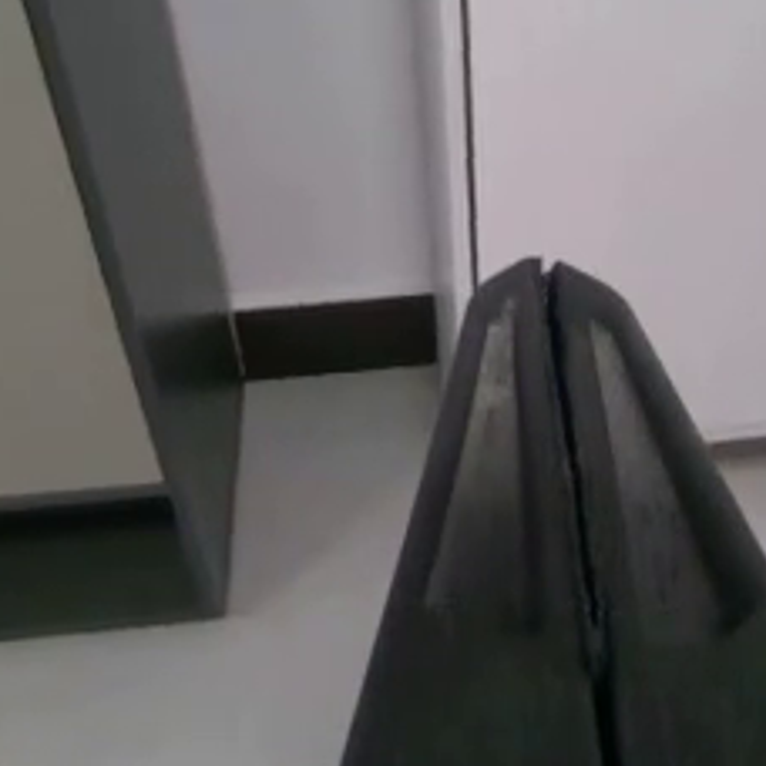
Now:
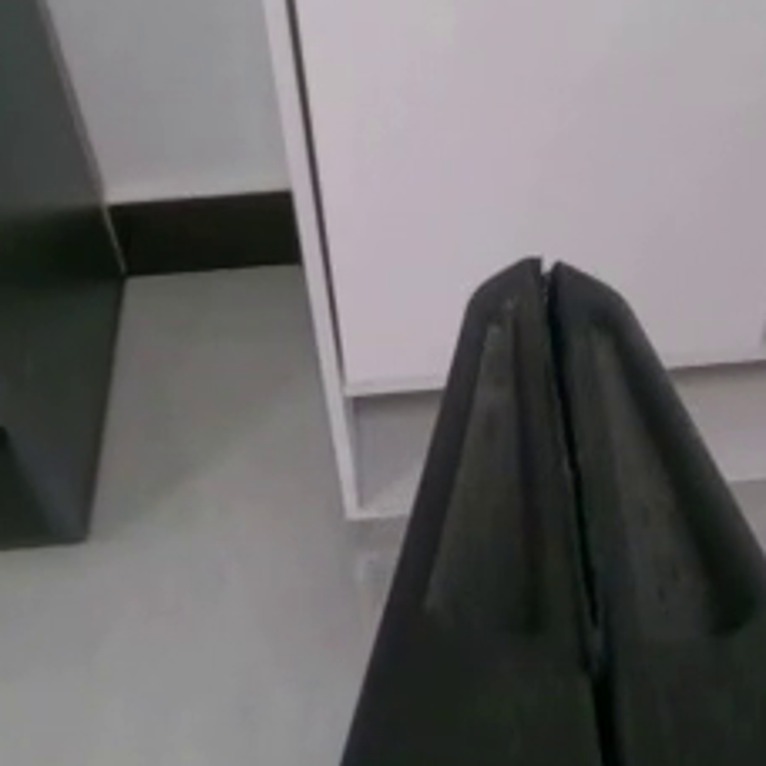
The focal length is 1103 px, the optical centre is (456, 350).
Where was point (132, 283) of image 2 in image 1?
[250, 387]
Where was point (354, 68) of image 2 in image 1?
[514, 156]
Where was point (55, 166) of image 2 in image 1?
[195, 271]
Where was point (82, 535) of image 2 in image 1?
[222, 612]
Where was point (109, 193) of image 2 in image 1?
[235, 300]
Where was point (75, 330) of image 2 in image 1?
[216, 421]
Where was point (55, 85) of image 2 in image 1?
[201, 201]
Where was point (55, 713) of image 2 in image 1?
out of view
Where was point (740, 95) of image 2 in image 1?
out of view
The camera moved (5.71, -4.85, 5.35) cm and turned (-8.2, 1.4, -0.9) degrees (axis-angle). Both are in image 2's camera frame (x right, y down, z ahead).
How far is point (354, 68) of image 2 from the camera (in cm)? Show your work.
In image 1: (514, 156)
Lens distortion: small
Corrected for the turn = (514, 156) rotated by (8.2, -1.4, 0.9) degrees = (493, -11)
Parallax in x = 493 - 354 = 139 px
Pixels from centre = 493 - 456 = 37 px
Depth = (focal length · move right - pixels from centre · move ahead) / parallax = (1103 · 5.71 - 37 · 5.35) / 139 = (6298.13 - 197.95) / 139 = 6100.18 / 139 = 43.9 cm
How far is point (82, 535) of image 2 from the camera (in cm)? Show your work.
In image 1: (222, 612)
Lens distortion: small
Corrected for the turn = (222, 612) rotated by (8.2, -1.4, 0.9) degrees = (197, 447)
Parallax in x = 197 - 82 = 115 px
Pixels from centre = 197 - 456 = -259 px
Depth = (focal length · move right - pixels from centre · move ahead) / parallax = (1103 · 5.71 - (-259) · 5.35) / 115 = (6298.13 - (-1385.65)) / 115 = 7683.78 / 115 = 66.8 cm
